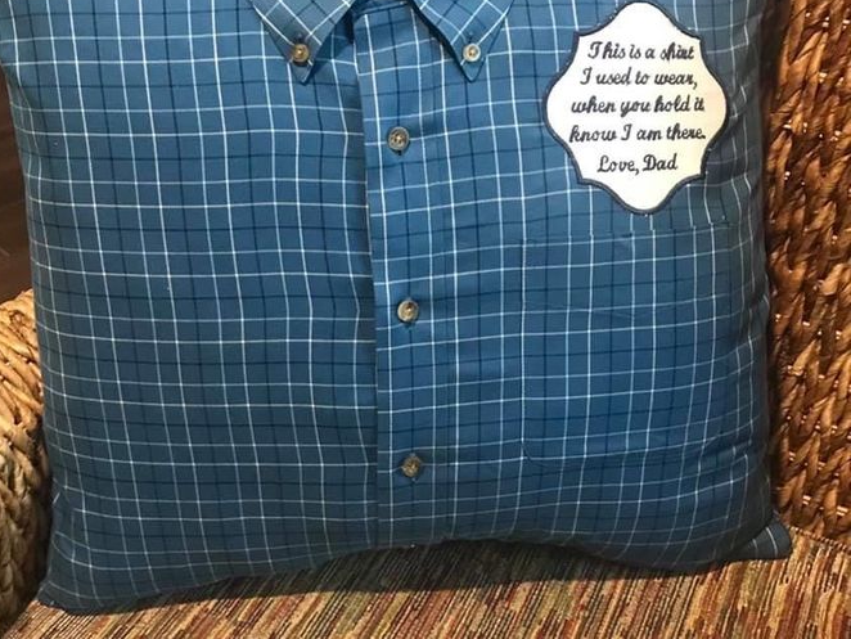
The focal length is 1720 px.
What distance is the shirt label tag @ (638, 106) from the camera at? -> 88.8 centimeters
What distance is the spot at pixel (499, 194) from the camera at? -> 88.2 centimeters
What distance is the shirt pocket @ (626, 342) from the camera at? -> 90.1 centimeters
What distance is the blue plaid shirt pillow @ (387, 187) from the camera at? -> 87.5 centimeters
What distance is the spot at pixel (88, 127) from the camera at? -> 88.3 centimeters
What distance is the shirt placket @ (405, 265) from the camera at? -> 88.0 centimeters
